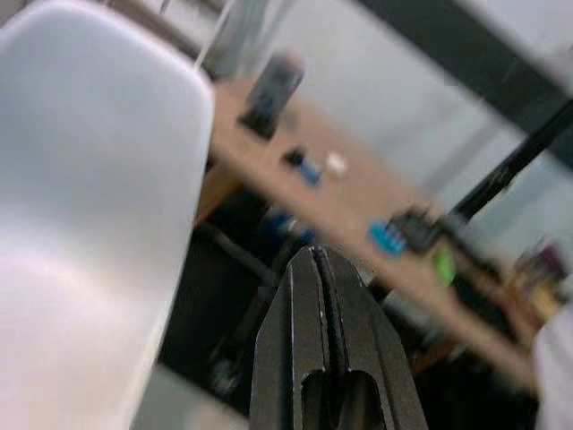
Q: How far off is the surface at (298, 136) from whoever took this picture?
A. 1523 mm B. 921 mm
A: B
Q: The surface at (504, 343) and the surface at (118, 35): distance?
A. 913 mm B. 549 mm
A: A
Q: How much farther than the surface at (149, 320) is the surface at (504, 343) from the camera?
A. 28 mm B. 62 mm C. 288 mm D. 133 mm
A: D
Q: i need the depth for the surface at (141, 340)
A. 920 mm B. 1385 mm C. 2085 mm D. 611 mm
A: D
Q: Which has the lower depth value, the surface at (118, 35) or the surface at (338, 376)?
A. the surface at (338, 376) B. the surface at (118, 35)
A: A
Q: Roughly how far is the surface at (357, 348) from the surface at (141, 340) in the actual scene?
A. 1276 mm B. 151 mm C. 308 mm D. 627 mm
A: D
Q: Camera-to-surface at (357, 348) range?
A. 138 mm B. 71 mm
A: B
